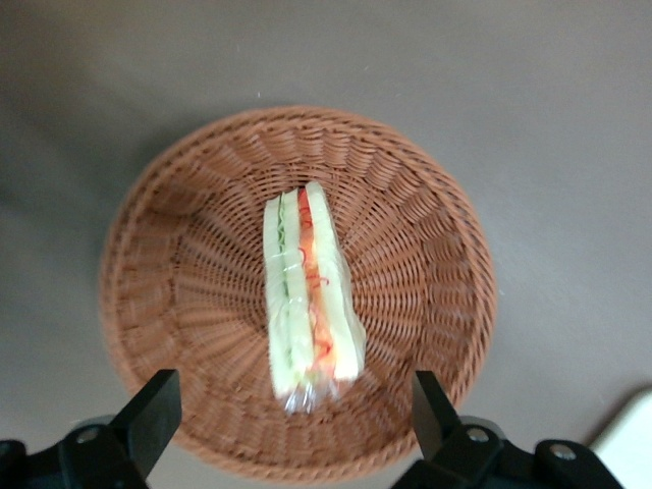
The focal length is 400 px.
The left-right offset of the basket at x=143, y=265 with respect to the end effector is 13.0 centimetres to the left.
Along where the gripper points, the separation between its tips and the basket at x=143, y=265 is 14.6 centimetres.
Along the gripper's pointing direction, the sandwich at x=306, y=295 lies ahead of the fingertips by 8.2 centimetres.
